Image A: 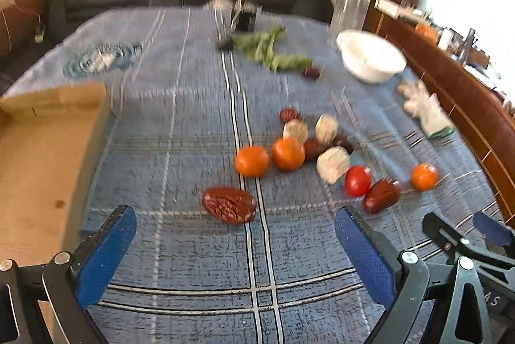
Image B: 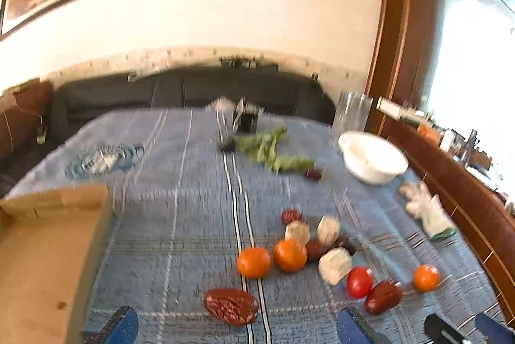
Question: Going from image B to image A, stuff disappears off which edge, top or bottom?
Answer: Top.

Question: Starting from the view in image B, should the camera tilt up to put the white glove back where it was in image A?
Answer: No.

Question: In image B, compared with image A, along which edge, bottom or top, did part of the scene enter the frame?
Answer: Top.

